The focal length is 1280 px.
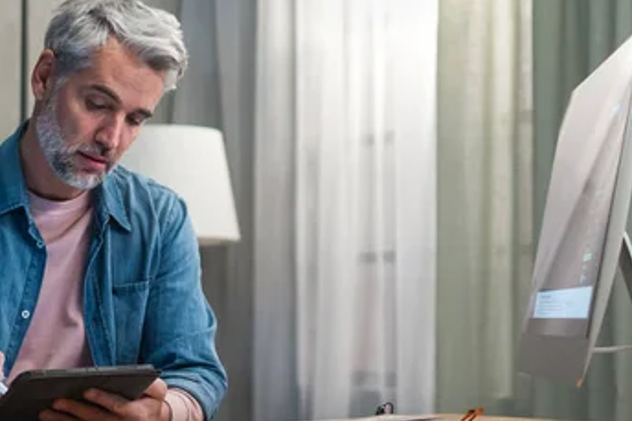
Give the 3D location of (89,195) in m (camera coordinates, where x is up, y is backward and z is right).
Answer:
(0.02, -1.83, -0.32)

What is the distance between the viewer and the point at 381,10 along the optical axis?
11.7ft

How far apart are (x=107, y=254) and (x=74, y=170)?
0.41 ft

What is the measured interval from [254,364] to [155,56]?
230cm

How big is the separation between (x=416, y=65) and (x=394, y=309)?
0.65 meters

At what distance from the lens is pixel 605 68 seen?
5.14 feet

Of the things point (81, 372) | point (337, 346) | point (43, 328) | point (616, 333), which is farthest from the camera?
point (337, 346)

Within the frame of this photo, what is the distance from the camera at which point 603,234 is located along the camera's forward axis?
134 centimetres

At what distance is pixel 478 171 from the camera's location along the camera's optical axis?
3.10 meters

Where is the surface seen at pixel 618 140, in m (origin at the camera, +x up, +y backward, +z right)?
(0.07, -1.36, 0.32)

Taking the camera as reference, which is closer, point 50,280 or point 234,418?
point 50,280

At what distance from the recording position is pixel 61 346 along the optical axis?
1.74 meters

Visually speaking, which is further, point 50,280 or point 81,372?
point 50,280

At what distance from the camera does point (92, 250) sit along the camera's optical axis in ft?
5.77

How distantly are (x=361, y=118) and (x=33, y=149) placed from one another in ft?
6.15

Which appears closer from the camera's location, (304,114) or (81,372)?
(81,372)

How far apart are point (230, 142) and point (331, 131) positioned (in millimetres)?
525

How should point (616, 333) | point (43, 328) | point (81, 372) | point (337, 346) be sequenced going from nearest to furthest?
point (81, 372) → point (43, 328) → point (616, 333) → point (337, 346)

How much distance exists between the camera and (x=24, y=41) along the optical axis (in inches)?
151

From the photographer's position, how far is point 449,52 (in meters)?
3.17

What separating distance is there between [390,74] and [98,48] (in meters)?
1.81

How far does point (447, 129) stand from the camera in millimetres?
3158

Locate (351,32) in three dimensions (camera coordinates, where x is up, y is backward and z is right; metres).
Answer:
(0.51, -3.66, 0.10)
